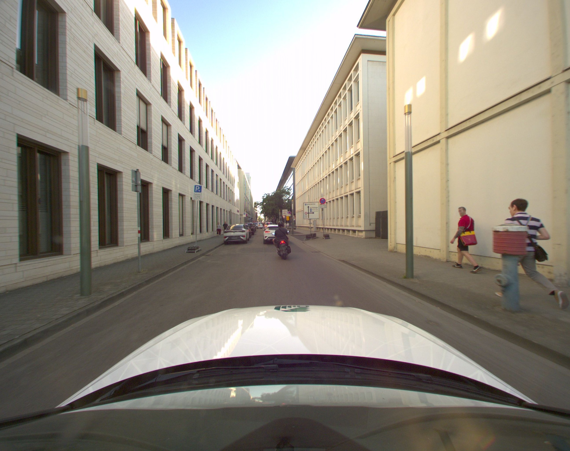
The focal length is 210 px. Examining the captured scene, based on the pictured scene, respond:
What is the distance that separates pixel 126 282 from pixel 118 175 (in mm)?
5430

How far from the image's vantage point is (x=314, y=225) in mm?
31383

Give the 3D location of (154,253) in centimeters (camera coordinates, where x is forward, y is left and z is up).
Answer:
(1122, 707, -152)

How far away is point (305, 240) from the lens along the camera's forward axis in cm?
1837

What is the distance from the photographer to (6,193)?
15.7ft

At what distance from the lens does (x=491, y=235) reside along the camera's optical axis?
3.56m

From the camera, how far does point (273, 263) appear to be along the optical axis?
876 cm

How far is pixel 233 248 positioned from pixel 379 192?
12215 mm

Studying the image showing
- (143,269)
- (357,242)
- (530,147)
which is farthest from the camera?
(357,242)

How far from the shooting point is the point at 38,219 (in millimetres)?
5695

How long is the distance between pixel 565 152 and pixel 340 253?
7.76 m

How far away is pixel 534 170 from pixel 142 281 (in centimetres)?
1002

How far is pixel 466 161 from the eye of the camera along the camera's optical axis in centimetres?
646

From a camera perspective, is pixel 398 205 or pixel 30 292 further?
pixel 398 205

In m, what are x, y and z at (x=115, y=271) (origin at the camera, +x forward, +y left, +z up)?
(7.06, 5.74, -1.54)

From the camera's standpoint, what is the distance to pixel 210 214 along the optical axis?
23.6 meters

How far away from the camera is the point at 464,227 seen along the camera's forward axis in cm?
586

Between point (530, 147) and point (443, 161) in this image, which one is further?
point (443, 161)

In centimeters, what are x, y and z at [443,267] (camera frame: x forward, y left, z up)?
(645, -468, -127)

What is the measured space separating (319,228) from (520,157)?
1047 inches

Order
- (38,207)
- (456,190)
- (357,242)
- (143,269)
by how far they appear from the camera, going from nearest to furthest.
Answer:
(38,207), (456,190), (143,269), (357,242)

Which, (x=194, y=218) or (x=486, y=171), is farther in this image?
(x=194, y=218)

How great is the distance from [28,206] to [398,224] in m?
12.4
